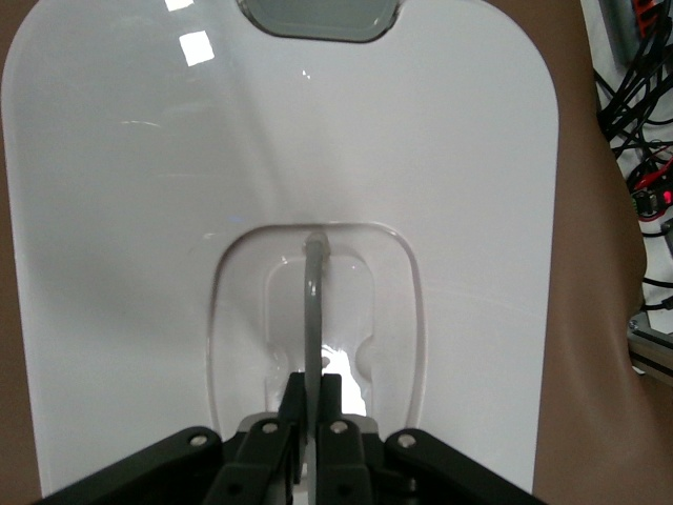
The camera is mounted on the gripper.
| viewer distance to the point at (165, 265) | 19.0 centimetres |
| can see the lid | Y |
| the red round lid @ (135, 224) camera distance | not found |
| depth reading for the point at (391, 260) | 21.2 centimetres |
